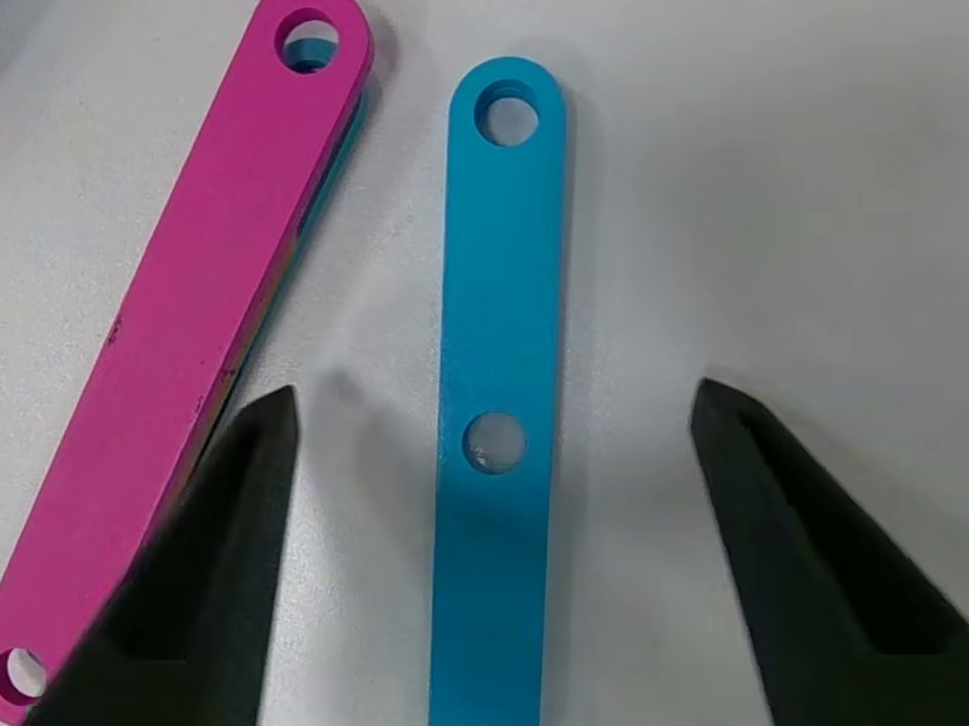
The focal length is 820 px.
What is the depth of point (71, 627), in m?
0.133
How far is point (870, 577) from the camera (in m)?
0.097
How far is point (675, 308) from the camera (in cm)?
13.0
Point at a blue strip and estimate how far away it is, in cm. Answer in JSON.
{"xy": [507, 180], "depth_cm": 12.5}
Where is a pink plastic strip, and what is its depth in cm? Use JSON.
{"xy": [202, 289], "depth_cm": 12.7}
